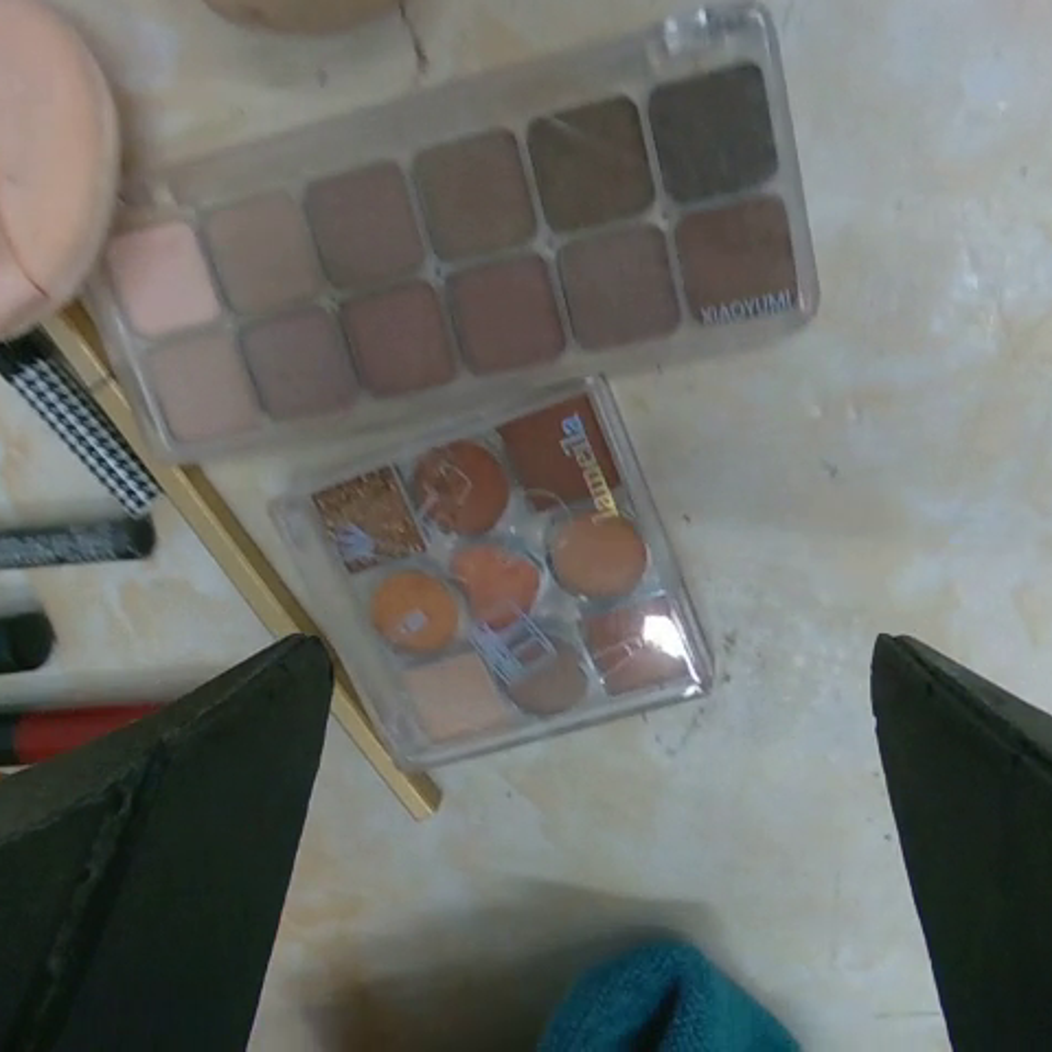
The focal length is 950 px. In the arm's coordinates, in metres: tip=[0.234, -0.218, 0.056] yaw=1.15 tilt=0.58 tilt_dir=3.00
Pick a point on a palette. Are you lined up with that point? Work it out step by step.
Palette: at (520, 231)
Where the gripper would land: (633, 562)
Gap right in the image ≈ -0.020 m
Gap up in the image ≈ 0.062 m
Image right, in the arm's axes = (cos(yaw), sin(yaw)) = (cos(1.15), sin(1.15)) = (0.408, 0.913)
Image up, in the arm's axes = (-sin(yaw), cos(yaw)) = (-0.913, 0.408)
Move = gap right × image right + gap up × image up = -0.020 × (0.408, 0.913) + 0.062 × (-0.913, 0.408) = (-0.065, 0.007) m
Goal = tip + move = (0.234, -0.218) + (-0.065, 0.007) = (0.169, -0.211) m
Length of the move = √((-0.065)² + 0.007²) = 0.065 m
Lined up (within 0.02 m)? 0.065 ≥ 0.02, so no
